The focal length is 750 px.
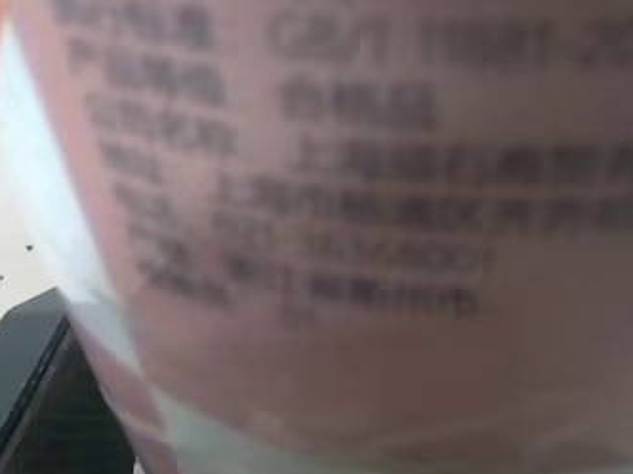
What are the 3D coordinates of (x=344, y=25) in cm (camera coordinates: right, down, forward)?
(0.1, -1.1, 4.0)

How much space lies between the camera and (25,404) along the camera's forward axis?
0.062 m

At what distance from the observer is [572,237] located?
0.043m

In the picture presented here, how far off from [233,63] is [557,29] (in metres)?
0.017

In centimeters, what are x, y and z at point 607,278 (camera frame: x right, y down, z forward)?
(1.8, 0.3, 4.5)

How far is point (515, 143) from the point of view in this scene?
41mm

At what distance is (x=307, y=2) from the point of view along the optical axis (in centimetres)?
3.9

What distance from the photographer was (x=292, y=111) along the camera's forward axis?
0.042 metres

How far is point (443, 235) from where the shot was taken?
0.044 meters

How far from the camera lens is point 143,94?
0.147ft

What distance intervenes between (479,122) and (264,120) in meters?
0.012

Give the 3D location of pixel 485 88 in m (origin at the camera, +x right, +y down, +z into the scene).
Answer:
(0.009, -0.008, 0.040)

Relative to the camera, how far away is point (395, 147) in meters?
0.042

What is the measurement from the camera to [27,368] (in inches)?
2.54
